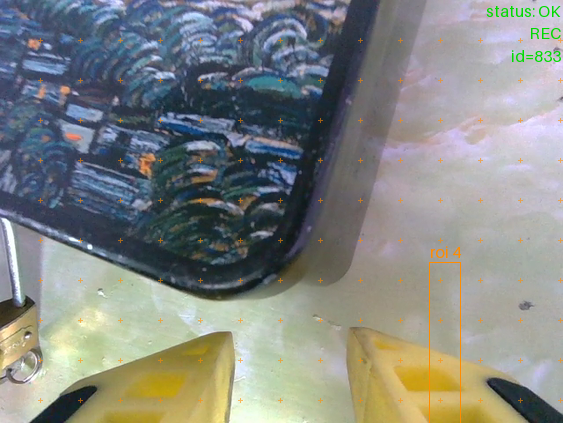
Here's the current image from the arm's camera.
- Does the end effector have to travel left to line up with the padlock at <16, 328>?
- Yes.
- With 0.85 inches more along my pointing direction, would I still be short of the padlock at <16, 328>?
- Yes.
